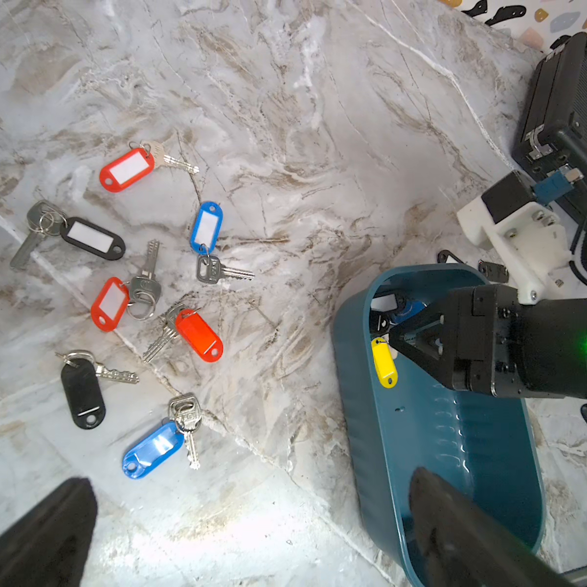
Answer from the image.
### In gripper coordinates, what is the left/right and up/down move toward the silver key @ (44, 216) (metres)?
left: 0.158 and up: 0.031

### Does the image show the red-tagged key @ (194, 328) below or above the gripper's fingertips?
above

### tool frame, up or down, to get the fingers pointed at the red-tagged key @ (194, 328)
down

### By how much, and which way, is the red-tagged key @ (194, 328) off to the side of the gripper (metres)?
left: 0.048

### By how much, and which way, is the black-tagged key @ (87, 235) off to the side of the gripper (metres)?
left: 0.129

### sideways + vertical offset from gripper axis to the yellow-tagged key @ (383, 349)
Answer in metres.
right: 0.130 and down: 0.098

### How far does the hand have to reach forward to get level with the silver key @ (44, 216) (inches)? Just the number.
7.4

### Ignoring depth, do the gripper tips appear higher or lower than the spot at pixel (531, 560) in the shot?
higher

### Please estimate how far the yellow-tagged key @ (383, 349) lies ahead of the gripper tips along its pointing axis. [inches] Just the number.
8.4

